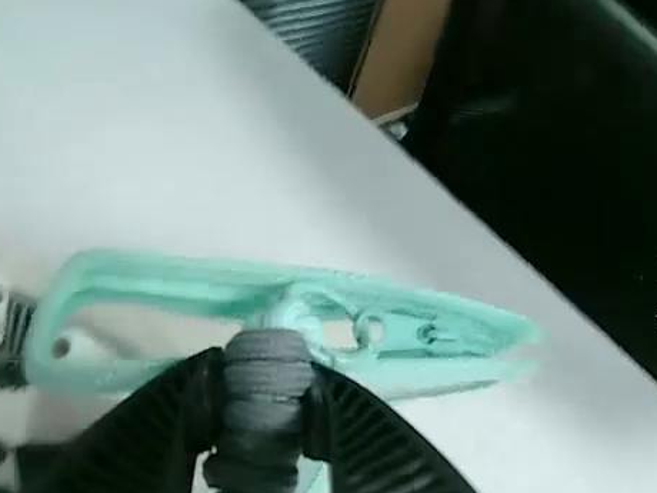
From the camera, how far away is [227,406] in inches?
5.09

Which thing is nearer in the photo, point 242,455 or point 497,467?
point 242,455

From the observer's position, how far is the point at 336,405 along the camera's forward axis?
12.1 centimetres

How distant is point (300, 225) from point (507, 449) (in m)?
0.192

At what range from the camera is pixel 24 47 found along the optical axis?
440mm

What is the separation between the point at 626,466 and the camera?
0.418m

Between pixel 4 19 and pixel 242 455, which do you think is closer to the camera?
pixel 242 455

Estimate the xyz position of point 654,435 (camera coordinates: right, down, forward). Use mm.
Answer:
(217, 126, 441)

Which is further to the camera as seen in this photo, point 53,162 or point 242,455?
point 53,162

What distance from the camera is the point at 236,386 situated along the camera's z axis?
0.431ft

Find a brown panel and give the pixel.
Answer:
(420,12)

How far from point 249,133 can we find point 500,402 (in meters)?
0.253

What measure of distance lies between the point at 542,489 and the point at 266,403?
311 millimetres

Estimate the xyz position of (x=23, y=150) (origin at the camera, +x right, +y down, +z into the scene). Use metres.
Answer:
(-0.187, -0.059, 0.388)

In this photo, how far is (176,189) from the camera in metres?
0.416

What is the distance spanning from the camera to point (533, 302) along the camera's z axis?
47.2 cm

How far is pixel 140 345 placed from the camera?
1.108 feet

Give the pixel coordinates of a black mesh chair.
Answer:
(620, 140)
